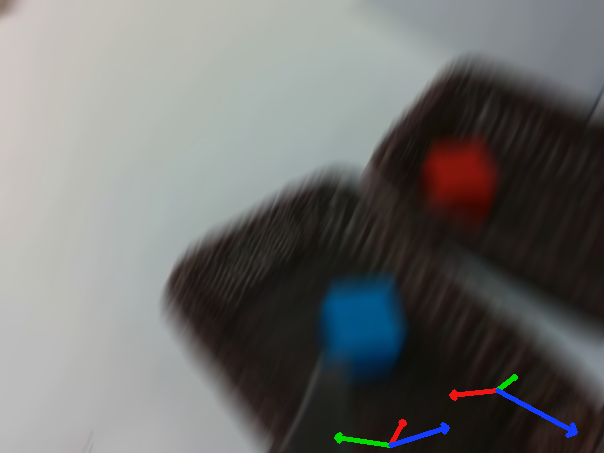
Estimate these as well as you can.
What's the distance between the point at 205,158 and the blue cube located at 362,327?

275 mm

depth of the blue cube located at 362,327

409 mm

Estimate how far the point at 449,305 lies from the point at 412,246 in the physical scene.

53 mm

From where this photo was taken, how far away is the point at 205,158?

592 mm

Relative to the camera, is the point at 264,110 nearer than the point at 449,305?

No

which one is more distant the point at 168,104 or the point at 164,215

The point at 168,104

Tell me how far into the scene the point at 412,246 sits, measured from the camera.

453 mm

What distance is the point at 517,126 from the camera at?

562 mm

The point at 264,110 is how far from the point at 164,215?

171 mm

